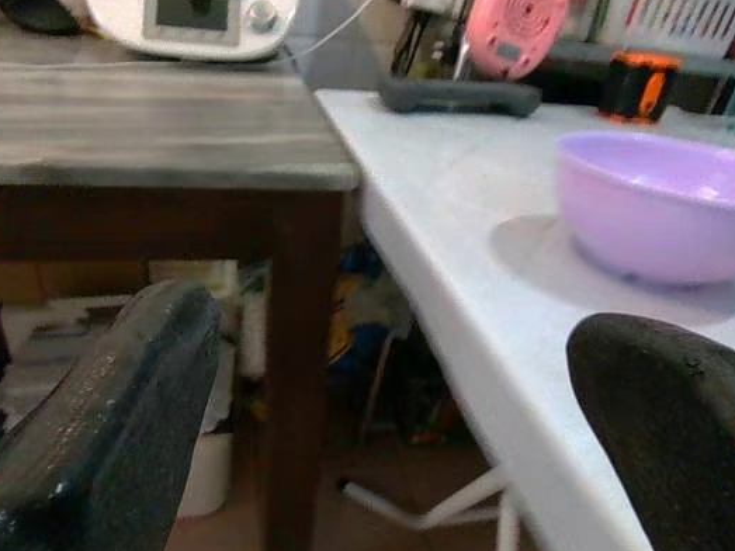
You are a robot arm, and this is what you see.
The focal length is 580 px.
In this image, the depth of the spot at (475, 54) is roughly 72.6 cm.
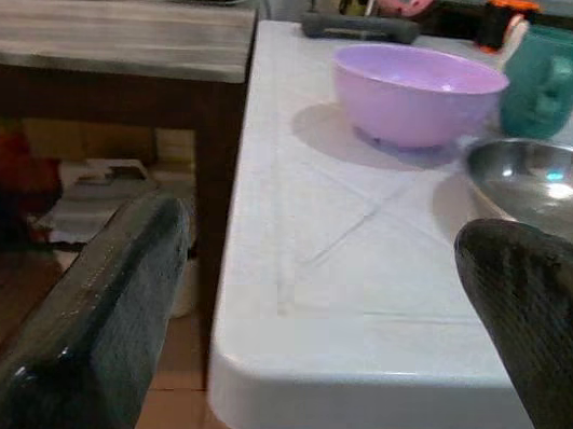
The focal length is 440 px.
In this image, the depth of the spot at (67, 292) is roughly 6.4 cm.
